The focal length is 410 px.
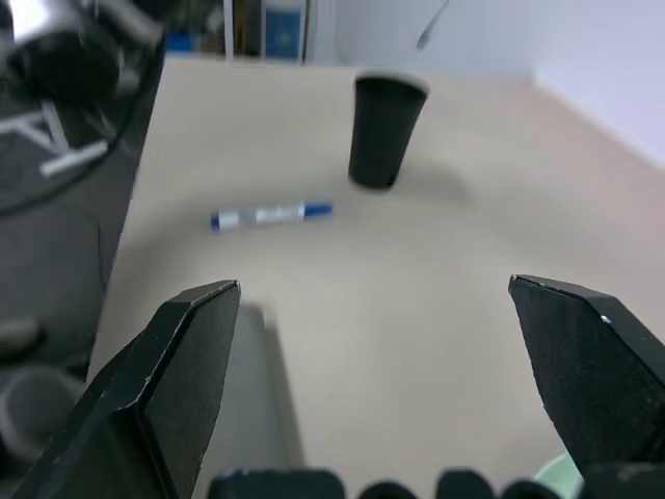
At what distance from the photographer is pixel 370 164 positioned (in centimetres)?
46.7

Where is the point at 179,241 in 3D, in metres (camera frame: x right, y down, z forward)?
(-0.137, -0.009, 0.376)

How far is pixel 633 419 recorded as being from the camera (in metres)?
0.062

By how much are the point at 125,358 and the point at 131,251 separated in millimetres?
327

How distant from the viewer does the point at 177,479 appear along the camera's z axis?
6.6cm

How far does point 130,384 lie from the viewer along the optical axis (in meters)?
0.060

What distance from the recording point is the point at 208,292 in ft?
0.286

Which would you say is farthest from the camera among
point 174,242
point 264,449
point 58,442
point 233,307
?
point 174,242

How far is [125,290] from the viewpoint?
32.6cm

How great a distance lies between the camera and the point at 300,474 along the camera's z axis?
51mm

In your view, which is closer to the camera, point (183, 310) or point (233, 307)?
point (183, 310)

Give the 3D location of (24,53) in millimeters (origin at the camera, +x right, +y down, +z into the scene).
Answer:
(-187, -122, 250)

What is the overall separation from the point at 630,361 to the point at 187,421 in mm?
73

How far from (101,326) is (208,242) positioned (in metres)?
0.117

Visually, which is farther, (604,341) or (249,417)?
(249,417)

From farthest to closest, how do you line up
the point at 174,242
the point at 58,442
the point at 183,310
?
the point at 174,242
the point at 183,310
the point at 58,442

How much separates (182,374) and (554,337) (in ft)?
0.239

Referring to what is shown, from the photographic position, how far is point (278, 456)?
0.805 ft

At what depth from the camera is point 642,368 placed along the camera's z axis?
0.062m

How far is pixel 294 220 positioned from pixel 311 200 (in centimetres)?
4.0

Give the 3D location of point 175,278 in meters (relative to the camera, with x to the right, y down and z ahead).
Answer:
(-0.128, 0.023, 0.343)
